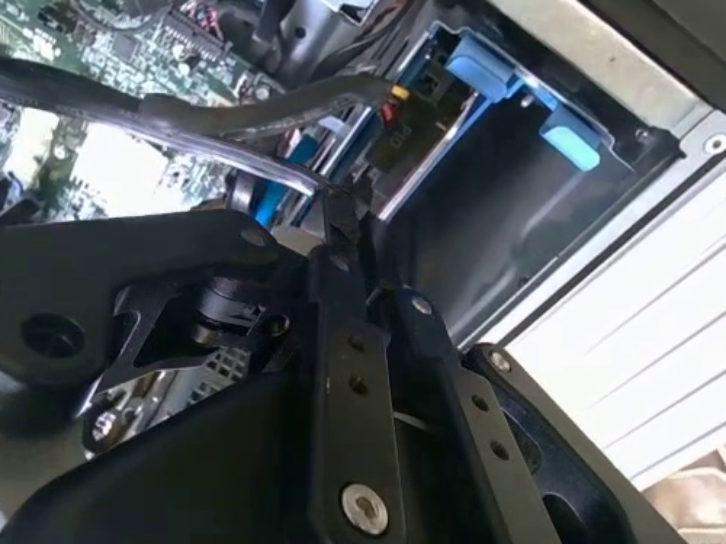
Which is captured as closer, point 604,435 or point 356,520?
point 356,520

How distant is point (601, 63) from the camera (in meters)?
0.130

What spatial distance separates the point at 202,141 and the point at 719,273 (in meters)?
0.327

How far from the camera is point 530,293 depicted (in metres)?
0.171

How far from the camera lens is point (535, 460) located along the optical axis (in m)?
0.104

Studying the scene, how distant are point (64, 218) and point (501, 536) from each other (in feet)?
1.165

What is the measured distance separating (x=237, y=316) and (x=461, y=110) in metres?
0.090

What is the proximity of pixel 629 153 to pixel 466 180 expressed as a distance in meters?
0.112

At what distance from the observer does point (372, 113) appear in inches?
6.51

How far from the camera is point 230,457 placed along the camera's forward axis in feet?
0.232

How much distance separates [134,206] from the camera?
330 mm

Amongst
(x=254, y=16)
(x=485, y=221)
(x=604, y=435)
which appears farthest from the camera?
(x=604, y=435)

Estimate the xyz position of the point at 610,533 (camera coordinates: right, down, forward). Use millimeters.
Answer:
(36, 39, 88)

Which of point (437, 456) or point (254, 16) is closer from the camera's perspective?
point (437, 456)

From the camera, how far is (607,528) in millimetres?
89

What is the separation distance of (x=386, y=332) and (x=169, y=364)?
0.142 ft

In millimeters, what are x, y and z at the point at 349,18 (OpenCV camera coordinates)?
(-5, -89, 198)

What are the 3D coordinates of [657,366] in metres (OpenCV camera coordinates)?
(0.195, 0.062, 0.393)

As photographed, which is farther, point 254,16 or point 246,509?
point 254,16

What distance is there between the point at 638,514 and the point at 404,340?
1.82 inches

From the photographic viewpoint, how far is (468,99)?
15.7 cm

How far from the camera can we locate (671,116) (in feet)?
0.446

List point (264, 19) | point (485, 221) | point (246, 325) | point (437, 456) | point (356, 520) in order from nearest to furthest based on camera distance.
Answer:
point (356, 520) < point (437, 456) < point (246, 325) < point (264, 19) < point (485, 221)
